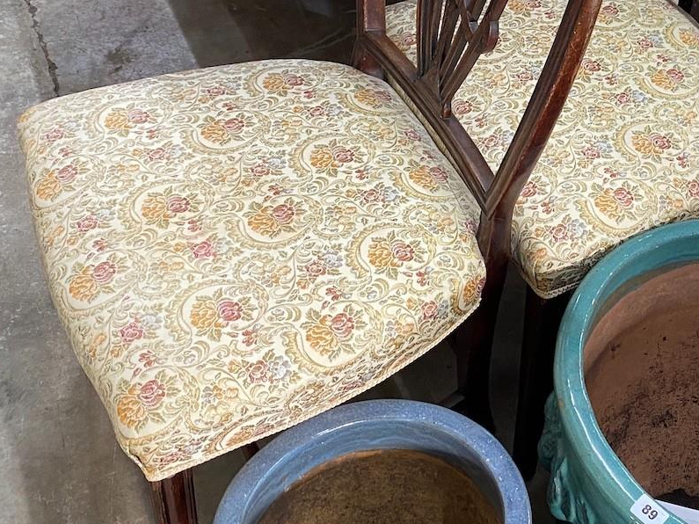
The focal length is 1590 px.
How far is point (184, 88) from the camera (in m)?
1.637
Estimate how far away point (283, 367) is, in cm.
140.6
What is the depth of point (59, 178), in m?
1.528
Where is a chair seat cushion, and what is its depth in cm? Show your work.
Location: (243, 247)
Edges: (43, 260), (476, 227)
Size in the image = sqrt((476 - 43)**2 + (260 - 227)**2) = 434 px
Actual size ~ 40.6 cm
Distance = focal length * actual size / size in the image = 1590 * 40.6 / 434 = 148.7 cm
